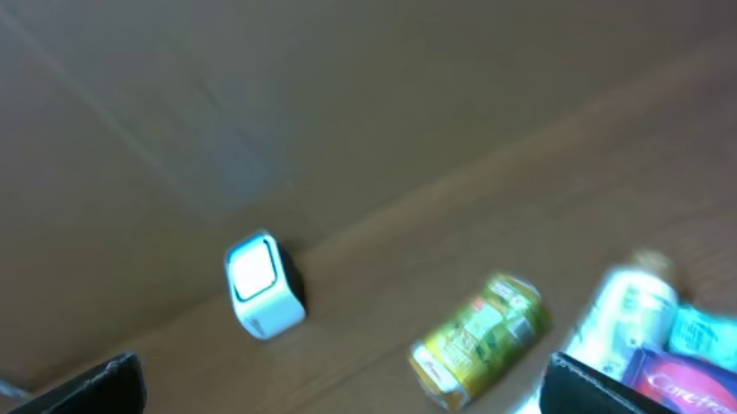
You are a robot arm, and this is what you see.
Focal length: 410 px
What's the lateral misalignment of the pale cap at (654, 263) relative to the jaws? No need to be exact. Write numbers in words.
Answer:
right: ten inches
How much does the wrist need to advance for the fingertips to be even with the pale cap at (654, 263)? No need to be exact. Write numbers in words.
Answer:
nine inches
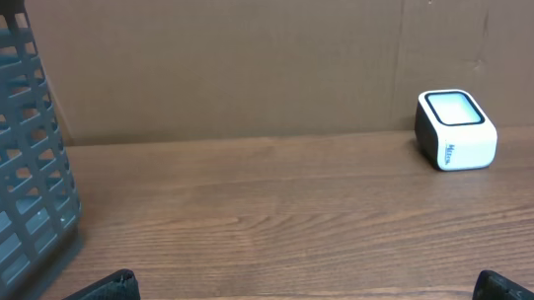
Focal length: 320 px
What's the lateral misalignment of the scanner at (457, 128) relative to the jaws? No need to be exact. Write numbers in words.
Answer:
right: nine inches
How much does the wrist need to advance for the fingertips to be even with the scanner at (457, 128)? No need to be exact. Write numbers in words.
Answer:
fifteen inches
